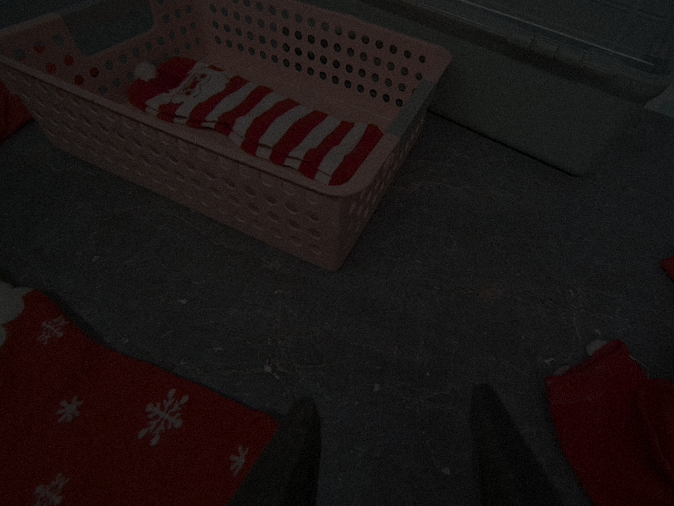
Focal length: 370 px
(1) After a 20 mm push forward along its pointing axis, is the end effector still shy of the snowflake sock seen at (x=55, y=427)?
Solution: Yes
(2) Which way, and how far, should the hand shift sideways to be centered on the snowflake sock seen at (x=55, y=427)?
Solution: About 166 mm to the left, I think.
